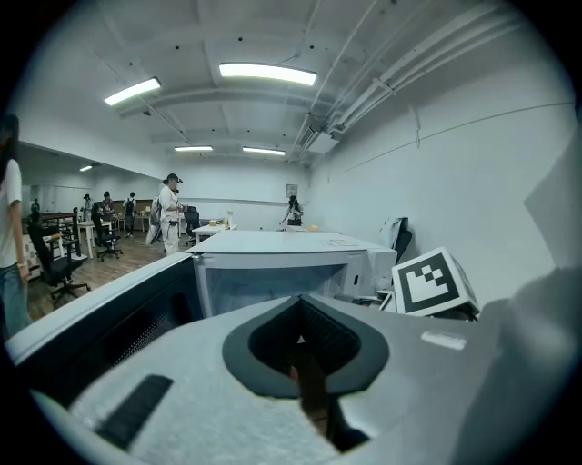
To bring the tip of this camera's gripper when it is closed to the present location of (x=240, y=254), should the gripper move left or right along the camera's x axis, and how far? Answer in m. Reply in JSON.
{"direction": "left", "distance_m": 0.100}

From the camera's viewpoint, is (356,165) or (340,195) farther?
(340,195)

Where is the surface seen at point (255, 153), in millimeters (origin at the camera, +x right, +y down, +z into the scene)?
(-1481, -2792, 4566)

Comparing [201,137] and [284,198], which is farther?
[284,198]

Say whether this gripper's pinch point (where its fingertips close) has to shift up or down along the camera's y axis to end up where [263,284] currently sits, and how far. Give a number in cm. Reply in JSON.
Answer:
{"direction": "down", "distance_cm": 15.1}

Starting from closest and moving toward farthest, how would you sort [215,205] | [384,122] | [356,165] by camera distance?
1. [384,122]
2. [356,165]
3. [215,205]

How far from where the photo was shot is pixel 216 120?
2.862 metres

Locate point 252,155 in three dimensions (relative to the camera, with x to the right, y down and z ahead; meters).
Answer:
(-1.594, -2.746, 4.605)

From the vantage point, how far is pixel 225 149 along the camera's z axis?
4.190m

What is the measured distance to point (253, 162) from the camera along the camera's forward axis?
481.9 cm

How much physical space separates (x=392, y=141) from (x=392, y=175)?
587mm

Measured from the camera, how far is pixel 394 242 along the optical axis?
1457 mm

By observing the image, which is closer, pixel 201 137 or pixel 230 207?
pixel 201 137

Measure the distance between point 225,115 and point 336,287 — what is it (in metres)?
4.294

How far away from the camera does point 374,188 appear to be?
7.076 ft

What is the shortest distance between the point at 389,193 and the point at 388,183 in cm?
18.0

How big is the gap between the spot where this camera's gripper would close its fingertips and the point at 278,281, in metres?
0.434

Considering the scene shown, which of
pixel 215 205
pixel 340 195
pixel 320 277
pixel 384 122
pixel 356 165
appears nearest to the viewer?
pixel 320 277

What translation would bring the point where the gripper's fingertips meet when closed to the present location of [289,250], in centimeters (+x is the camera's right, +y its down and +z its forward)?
(-1.9, -1.5, 14.4)

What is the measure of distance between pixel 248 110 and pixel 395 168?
3412 millimetres

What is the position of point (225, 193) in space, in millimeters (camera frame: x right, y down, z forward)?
(-2616, -1356, 4770)

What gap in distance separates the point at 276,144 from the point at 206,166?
282.0 centimetres

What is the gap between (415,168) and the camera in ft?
4.540

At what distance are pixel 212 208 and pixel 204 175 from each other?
130.2 cm

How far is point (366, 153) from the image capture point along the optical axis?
2.313 m

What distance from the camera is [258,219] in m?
5.206

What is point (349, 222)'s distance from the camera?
9.287ft
